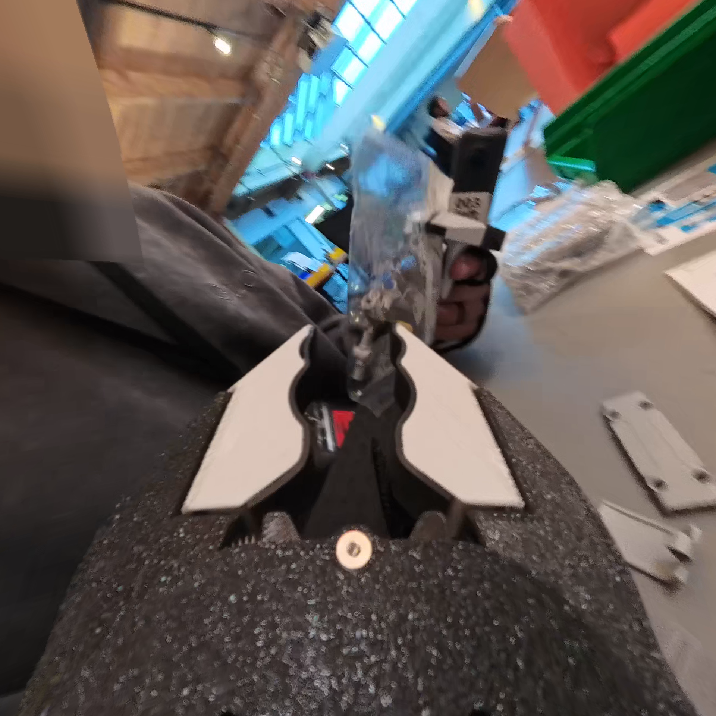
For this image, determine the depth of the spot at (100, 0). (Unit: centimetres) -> About 243.1 centimetres.
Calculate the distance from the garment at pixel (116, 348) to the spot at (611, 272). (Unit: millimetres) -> About 471 millimetres.
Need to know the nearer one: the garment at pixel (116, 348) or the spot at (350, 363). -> The spot at (350, 363).
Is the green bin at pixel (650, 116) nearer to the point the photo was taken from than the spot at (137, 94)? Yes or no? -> Yes.
